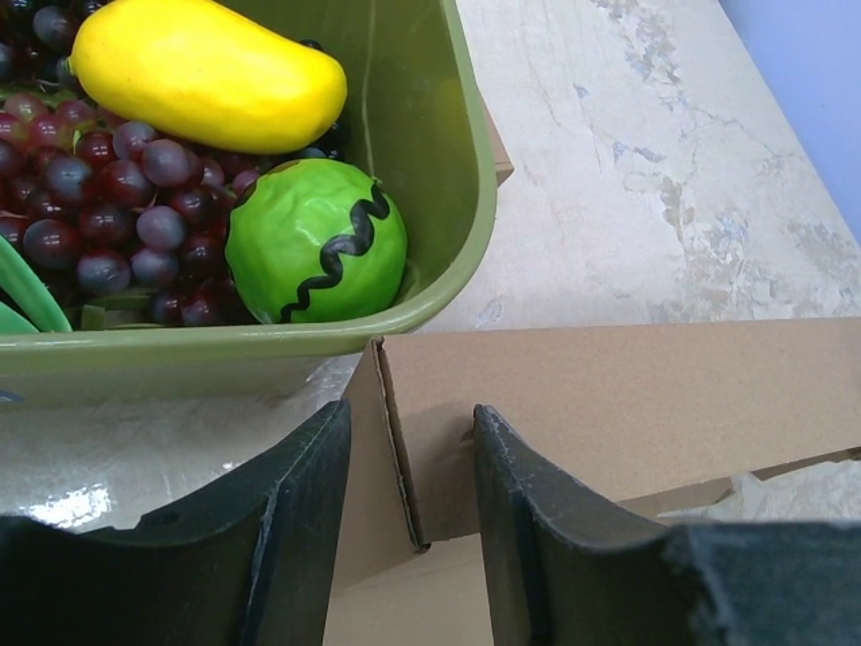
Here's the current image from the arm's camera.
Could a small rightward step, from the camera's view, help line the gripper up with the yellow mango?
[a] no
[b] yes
[a] no
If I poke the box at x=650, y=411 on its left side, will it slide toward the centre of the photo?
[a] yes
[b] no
[b] no
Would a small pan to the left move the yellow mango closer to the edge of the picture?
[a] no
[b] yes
[a] no
